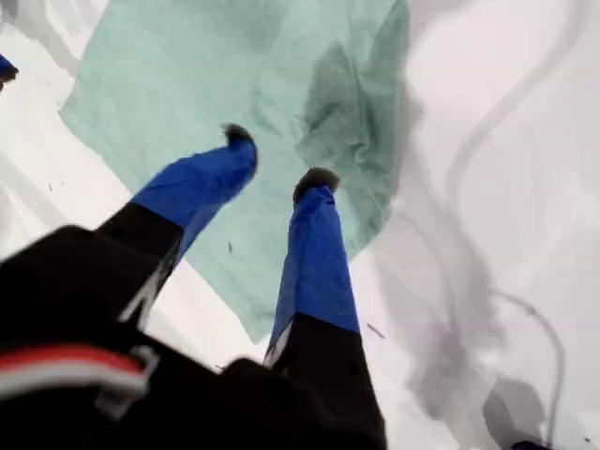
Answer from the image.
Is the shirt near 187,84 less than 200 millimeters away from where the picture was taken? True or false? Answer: false
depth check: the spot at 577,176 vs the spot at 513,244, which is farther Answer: the spot at 513,244
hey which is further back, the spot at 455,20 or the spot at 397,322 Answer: the spot at 397,322
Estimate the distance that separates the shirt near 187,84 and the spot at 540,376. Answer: approx. 338 millimeters
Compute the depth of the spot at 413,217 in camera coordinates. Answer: approx. 329 millimeters
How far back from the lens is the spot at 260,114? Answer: approx. 351 millimeters
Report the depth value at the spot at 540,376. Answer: approx. 312 millimeters
